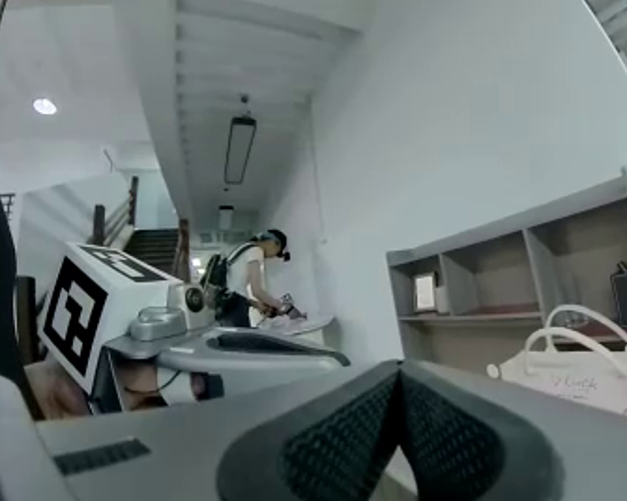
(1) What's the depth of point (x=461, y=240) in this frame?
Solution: 76.7 cm
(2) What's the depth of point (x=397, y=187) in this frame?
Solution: 121.1 cm
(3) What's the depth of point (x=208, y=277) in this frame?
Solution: 199.2 cm
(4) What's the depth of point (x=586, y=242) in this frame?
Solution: 46.5 cm
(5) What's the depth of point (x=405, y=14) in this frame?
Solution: 107.8 cm
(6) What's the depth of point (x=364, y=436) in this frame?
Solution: 8.4 cm
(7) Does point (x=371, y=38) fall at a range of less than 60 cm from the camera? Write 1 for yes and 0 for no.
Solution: 0
